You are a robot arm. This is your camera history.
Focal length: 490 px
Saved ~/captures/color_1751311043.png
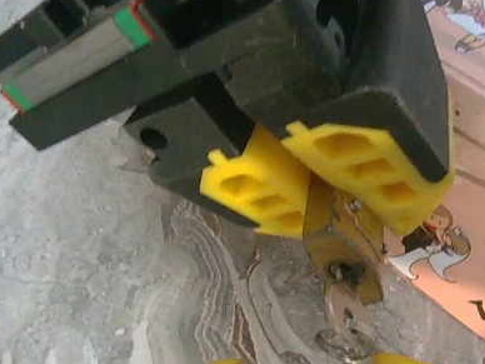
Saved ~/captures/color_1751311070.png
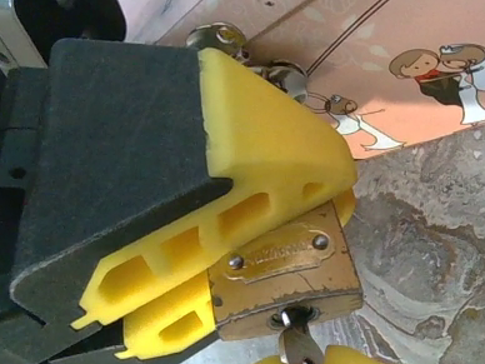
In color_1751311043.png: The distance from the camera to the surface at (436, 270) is 18 centimetres.
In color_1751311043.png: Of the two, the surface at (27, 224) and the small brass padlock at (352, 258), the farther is the surface at (27, 224).
